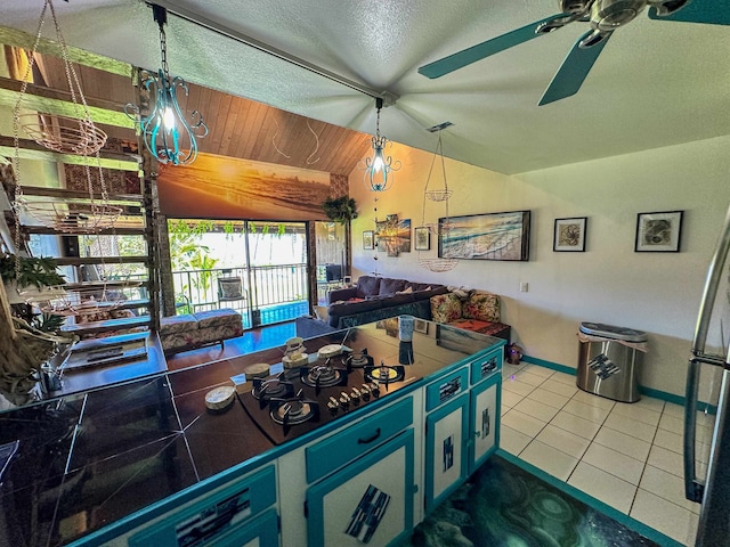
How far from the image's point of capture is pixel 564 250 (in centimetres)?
335

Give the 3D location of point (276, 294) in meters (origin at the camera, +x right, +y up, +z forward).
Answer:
(-2.03, -0.48, 6.53)

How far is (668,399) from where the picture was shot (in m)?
2.78

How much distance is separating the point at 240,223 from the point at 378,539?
5402 millimetres

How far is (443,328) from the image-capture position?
2299 mm

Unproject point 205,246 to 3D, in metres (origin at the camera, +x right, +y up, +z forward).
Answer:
(-3.04, 0.51, 5.43)

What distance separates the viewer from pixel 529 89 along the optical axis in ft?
5.34

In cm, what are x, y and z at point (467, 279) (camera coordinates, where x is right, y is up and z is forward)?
(158, -10, 440)

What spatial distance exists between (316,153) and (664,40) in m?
5.25

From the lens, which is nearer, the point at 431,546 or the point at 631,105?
the point at 431,546

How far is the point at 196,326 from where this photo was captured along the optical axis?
4.07m

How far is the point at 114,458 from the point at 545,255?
408 cm

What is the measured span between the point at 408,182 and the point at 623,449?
175 inches

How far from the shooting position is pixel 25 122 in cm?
188

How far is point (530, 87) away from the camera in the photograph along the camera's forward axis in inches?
63.1

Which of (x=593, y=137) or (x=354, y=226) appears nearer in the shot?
(x=593, y=137)

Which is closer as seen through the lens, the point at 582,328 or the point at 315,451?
the point at 315,451

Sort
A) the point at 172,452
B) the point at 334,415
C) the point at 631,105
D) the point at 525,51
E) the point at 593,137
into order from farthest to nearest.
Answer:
the point at 593,137 → the point at 631,105 → the point at 525,51 → the point at 334,415 → the point at 172,452

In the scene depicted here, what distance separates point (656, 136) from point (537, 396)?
8.41 feet

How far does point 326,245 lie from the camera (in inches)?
265

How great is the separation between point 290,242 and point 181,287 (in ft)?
7.40

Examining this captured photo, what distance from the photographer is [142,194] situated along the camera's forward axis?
1879mm

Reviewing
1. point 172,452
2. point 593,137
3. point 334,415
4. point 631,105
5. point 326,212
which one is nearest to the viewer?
point 172,452
